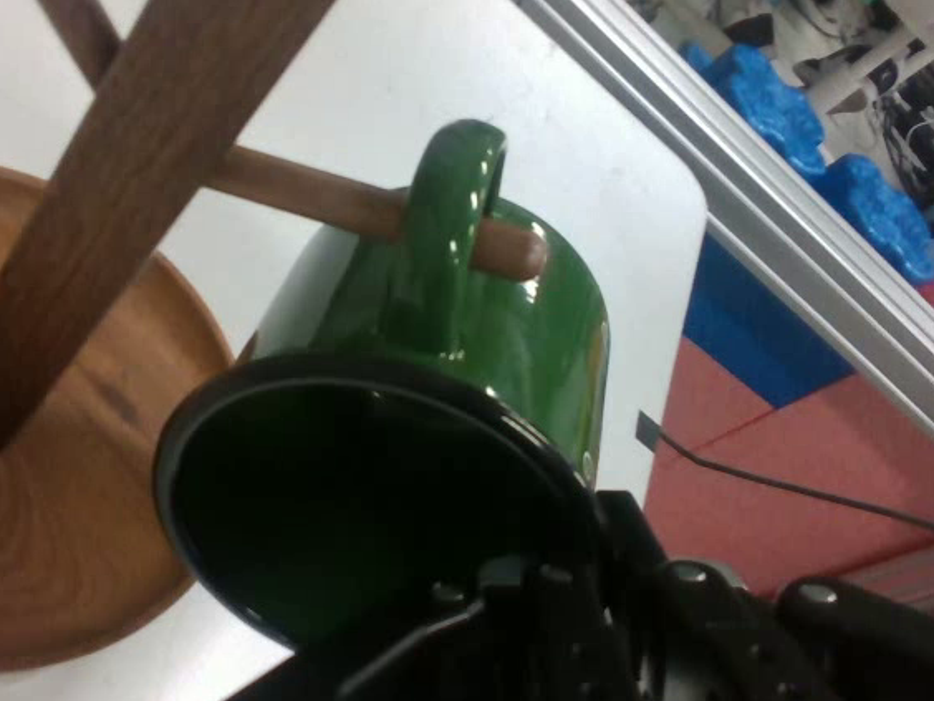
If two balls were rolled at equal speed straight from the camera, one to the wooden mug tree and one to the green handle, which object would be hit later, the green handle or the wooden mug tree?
the wooden mug tree
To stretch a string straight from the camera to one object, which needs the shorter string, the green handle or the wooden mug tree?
the green handle
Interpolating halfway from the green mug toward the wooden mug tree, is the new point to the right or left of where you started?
left
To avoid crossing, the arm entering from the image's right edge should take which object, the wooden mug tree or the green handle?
the green handle
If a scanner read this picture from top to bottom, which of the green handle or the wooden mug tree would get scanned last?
the wooden mug tree
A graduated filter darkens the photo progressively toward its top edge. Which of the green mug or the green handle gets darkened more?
the green handle
